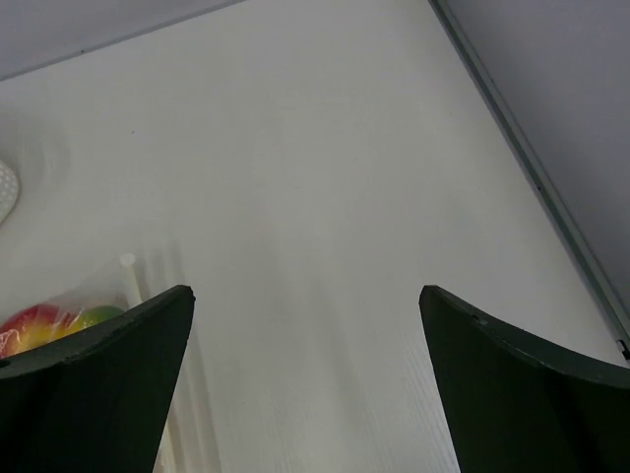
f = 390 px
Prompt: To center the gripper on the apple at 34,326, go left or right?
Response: left

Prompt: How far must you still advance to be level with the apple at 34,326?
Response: 0.098m

